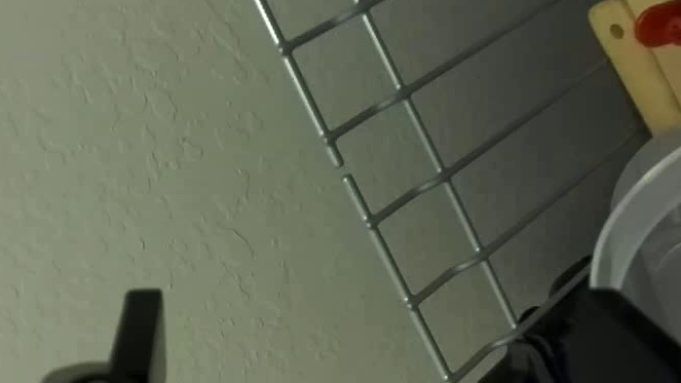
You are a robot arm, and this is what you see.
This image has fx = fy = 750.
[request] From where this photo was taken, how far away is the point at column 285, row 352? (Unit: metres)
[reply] ~0.44 metres
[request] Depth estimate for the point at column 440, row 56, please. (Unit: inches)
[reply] ~20 inches
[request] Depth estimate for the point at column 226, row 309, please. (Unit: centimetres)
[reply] ~42 centimetres
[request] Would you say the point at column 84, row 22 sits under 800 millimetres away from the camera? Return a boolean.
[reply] true
